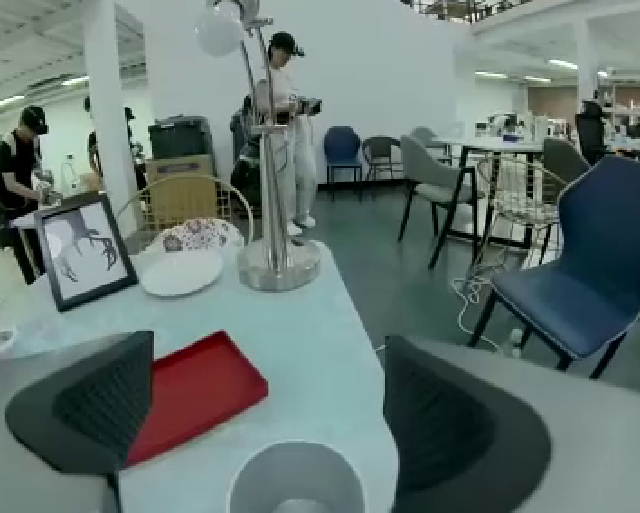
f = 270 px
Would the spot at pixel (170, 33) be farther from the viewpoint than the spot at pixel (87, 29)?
Yep.
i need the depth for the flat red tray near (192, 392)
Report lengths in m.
Approximately 0.26 meters.
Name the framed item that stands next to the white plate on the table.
A black-framed picture
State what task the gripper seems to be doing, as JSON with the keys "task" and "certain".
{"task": "handling or arranging items on a table", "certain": false}
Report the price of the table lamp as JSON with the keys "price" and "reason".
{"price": null, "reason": "can't tell the price from the photo"}
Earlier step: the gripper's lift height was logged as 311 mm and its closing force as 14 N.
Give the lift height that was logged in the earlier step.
The logged lift height was 311 mm.
